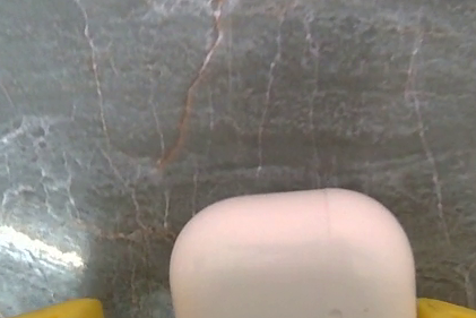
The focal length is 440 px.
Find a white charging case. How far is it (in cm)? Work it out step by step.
Pixel: (294, 283)
Opposite edges: (175, 312), (415, 307)
Size in pixels = sqrt((415 - 175)^2 + (312 - 307)^2) = 240 px
Physical size ≈ 4.2 cm
Distance from the camera = focal length * physical size / size in pixels = 440 * 4.2 / 240 = 7.7 cm
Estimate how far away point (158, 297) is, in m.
0.098
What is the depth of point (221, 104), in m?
0.089
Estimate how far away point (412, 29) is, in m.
0.083
